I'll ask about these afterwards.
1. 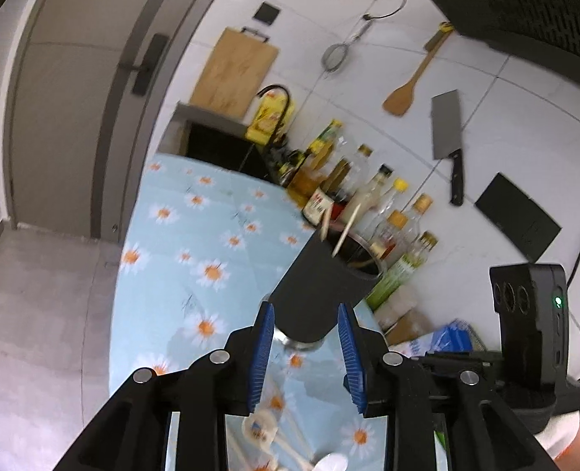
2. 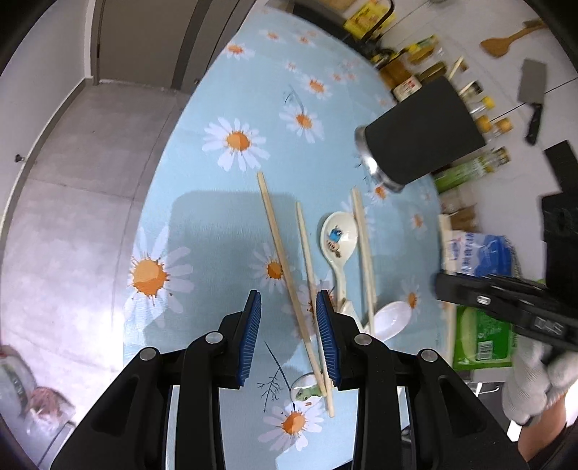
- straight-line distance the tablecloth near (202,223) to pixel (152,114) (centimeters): 133.0
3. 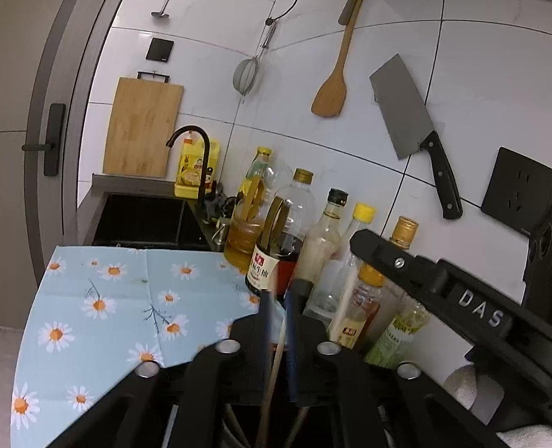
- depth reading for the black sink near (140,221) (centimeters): 87.0
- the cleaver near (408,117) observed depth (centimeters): 33.7
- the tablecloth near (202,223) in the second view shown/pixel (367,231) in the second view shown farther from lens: pixel (367,231) in the second view shown
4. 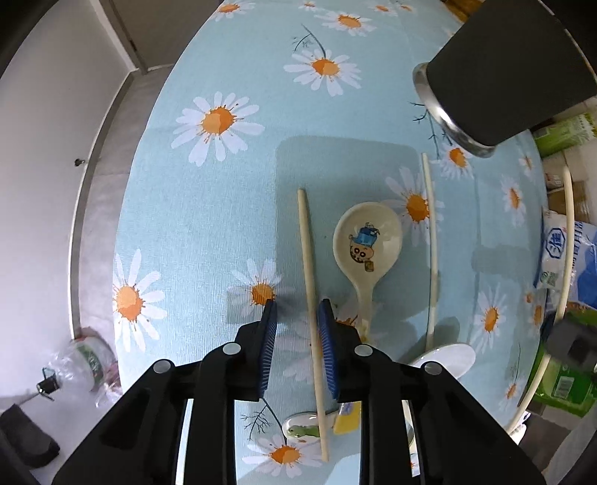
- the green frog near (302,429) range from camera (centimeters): 12.3
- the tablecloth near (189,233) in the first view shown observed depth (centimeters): 44.3
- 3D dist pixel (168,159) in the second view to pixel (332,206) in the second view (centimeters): 15.7
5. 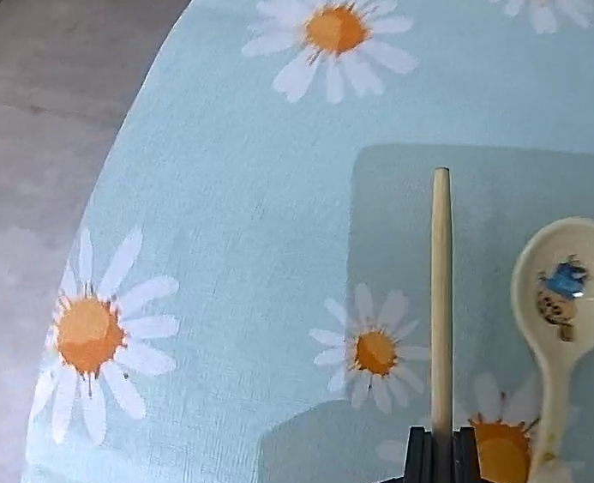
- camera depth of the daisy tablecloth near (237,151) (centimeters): 17.3
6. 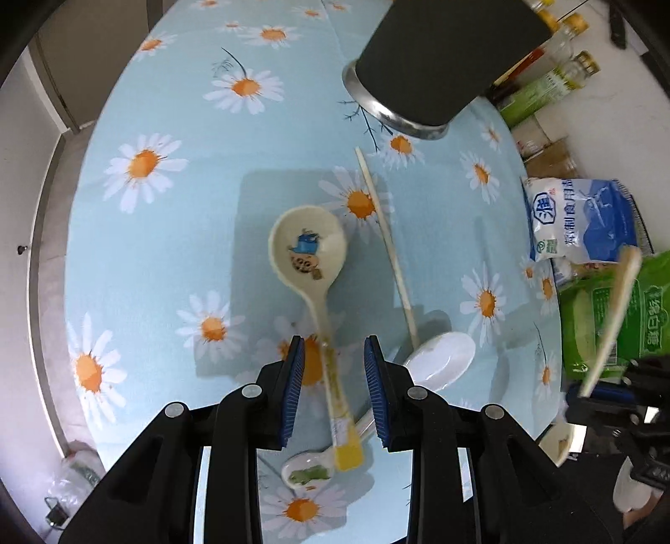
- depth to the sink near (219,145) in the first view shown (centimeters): 103.4
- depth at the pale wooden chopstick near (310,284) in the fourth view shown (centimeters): 13.2
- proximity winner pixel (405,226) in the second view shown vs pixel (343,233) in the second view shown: pixel (343,233) in the second view shown
